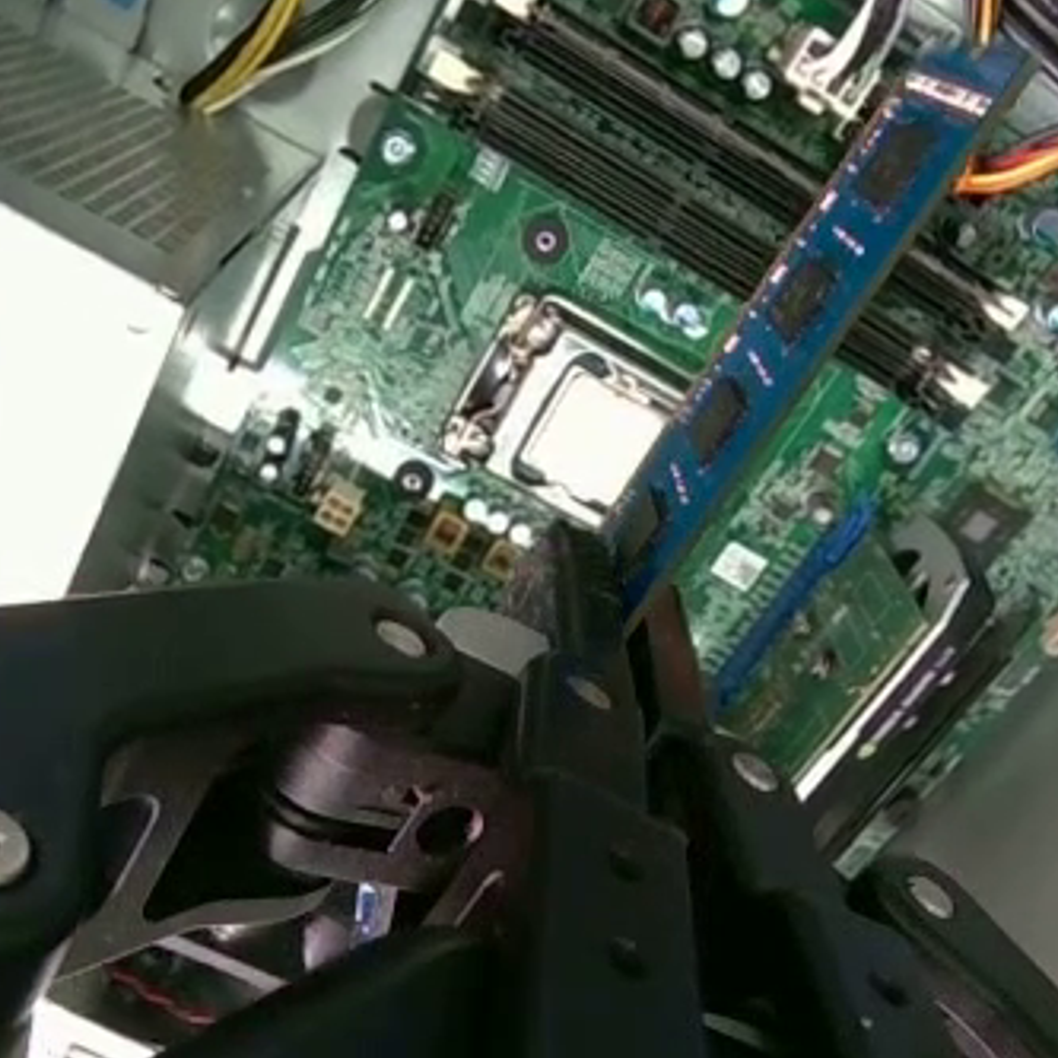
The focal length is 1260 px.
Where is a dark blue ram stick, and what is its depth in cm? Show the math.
Pixel: (907, 160)
Edge pixels: (620, 576), (980, 53)
Size in pixels = √((980 - 620)² + (576 - 53)²) = 635 px
Real size ≈ 6.9 cm
Distance from the camera = focal length × real size / size in pixels = 1260 × 6.9 / 635 = 13.7 cm
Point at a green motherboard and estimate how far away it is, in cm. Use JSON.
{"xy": [576, 192], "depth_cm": 31.2}
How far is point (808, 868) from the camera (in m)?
0.114
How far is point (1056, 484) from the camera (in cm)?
35.1
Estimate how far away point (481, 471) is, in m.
0.352
